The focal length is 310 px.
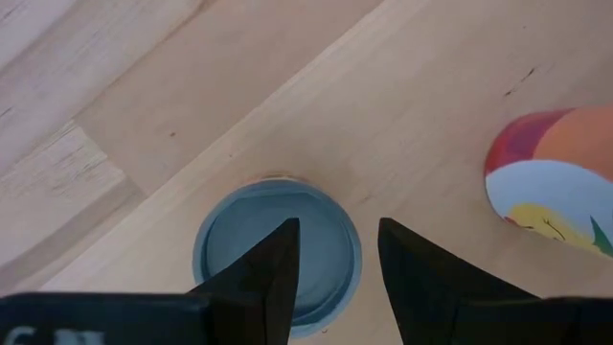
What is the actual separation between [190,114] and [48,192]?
2.76 inches

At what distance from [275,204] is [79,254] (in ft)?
0.300

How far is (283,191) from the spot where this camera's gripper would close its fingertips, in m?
0.040

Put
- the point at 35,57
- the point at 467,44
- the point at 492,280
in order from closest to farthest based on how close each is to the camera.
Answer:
the point at 492,280
the point at 35,57
the point at 467,44

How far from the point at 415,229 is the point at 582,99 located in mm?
115

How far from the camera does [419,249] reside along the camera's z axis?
79 mm

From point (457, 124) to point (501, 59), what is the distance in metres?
0.040

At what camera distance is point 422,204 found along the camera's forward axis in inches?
6.27

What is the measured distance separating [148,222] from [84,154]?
4.0cm

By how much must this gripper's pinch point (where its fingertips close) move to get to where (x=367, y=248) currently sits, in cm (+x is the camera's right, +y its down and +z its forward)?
(2.0, 1.8, 4.9)

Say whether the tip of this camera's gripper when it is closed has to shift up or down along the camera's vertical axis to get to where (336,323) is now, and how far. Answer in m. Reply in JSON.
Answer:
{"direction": "down", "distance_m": 0.058}

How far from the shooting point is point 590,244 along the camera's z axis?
4.42 inches

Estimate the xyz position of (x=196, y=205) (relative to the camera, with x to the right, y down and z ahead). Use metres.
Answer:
(-0.052, 0.014, 0.144)

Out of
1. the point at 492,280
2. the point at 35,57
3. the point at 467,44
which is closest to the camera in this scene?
the point at 492,280

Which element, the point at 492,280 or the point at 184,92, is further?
the point at 184,92

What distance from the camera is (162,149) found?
13.9 centimetres

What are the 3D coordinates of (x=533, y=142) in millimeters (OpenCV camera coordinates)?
(97, -14, 133)

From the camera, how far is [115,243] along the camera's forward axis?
0.462 ft

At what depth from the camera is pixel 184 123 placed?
0.457 feet

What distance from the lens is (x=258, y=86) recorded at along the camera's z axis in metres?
0.142

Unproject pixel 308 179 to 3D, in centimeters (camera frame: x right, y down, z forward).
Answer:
(0.0, 0.2, 15.0)

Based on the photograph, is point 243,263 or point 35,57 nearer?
point 243,263

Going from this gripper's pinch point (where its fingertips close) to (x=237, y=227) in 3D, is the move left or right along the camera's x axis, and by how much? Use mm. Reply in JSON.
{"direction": "left", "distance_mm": 43}

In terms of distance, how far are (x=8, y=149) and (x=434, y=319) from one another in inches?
6.81

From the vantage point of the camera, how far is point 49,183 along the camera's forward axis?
0.440 feet

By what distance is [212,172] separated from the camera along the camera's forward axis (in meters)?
0.143
